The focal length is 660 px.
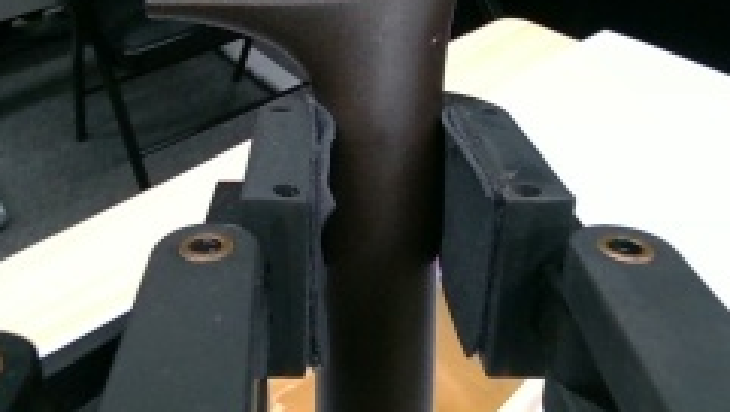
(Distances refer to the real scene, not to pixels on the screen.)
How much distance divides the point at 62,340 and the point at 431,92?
1.065 ft

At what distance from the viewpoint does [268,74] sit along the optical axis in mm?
1708

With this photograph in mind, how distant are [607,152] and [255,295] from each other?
42.7cm

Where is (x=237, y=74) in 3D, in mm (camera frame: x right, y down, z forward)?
(-339, -350, 1714)

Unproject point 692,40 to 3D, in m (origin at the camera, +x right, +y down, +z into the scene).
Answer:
(0.601, -0.305, 1.213)

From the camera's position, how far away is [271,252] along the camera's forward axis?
7.8cm

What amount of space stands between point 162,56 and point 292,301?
42.79 inches

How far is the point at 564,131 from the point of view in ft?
1.541

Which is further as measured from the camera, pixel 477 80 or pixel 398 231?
pixel 477 80

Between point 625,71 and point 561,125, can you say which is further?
point 625,71

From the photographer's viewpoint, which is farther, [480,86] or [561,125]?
[480,86]

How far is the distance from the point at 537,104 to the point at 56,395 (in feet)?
1.535

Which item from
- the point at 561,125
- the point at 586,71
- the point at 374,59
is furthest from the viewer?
the point at 586,71

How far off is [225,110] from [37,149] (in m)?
0.450

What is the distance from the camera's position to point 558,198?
0.079 metres

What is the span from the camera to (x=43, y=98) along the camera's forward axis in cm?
167.5

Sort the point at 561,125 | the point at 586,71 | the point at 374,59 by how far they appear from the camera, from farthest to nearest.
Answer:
the point at 586,71
the point at 561,125
the point at 374,59

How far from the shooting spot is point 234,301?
0.212 feet

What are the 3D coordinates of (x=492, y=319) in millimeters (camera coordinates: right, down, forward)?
(16, 14, 85)

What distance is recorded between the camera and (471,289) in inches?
3.52

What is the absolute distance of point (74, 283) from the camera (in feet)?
1.271

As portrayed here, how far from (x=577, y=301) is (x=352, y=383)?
1.79 inches

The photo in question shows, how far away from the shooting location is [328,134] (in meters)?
0.095
